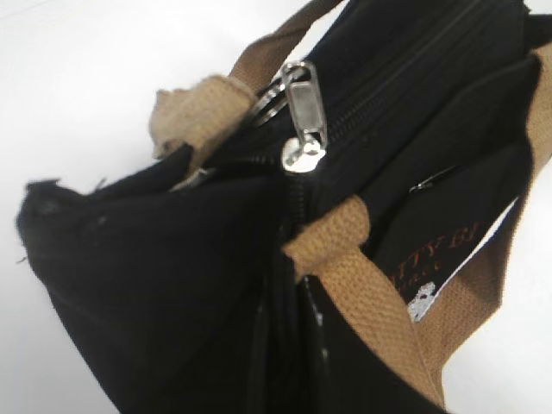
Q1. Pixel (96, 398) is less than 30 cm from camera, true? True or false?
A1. true

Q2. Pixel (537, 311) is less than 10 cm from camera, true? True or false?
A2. false

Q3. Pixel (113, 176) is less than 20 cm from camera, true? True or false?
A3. false

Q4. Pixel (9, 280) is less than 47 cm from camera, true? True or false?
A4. true

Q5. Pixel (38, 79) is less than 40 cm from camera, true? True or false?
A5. true

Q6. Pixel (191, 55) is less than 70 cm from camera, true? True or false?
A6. true

